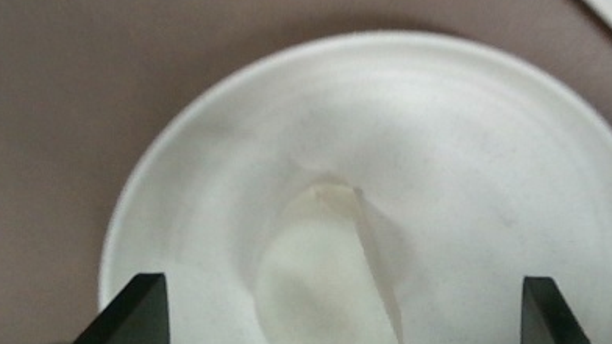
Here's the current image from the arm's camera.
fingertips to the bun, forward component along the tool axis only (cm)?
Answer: 3.9
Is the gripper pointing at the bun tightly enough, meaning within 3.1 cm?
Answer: yes
